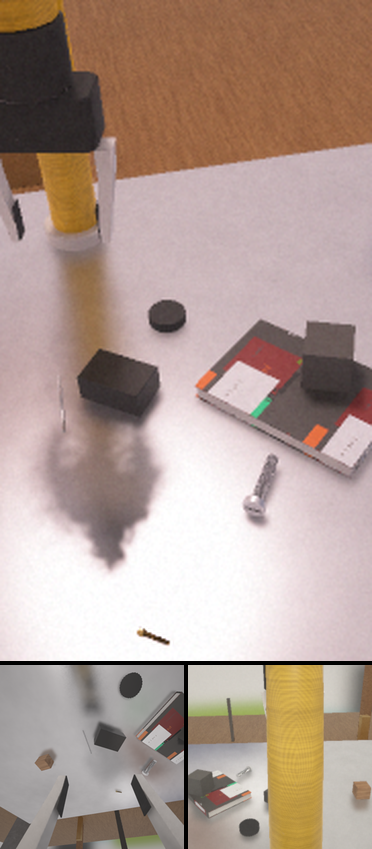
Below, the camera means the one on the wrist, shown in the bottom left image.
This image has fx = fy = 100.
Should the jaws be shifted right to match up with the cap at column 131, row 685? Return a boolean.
True

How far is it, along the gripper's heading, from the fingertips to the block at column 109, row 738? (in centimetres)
It's 16 centimetres.

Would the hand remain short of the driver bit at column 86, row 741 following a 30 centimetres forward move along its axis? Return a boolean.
False

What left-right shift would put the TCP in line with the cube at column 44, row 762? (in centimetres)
It's 16 centimetres left.

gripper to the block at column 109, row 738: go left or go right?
That's right.

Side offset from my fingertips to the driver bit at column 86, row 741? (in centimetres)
I'd say 2 centimetres left.

